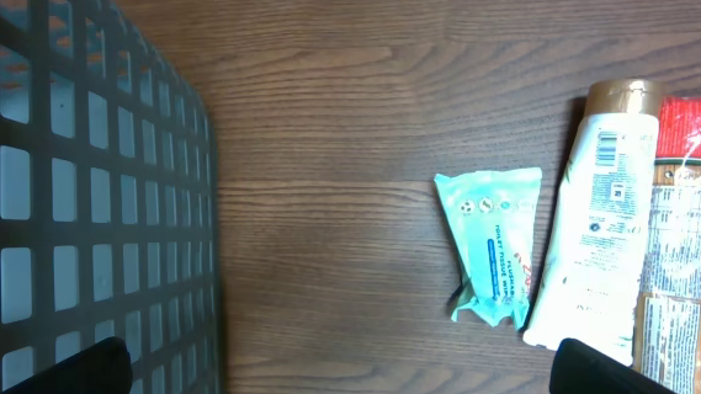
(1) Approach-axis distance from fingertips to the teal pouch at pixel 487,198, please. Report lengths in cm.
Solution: 22.4 centimetres forward.
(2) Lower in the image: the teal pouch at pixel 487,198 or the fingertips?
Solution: In the image, the fingertips appear lower than the teal pouch at pixel 487,198.
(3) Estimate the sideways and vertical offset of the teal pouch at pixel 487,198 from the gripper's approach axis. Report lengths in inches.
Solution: Go 4.8 inches to the right and 2.1 inches down.
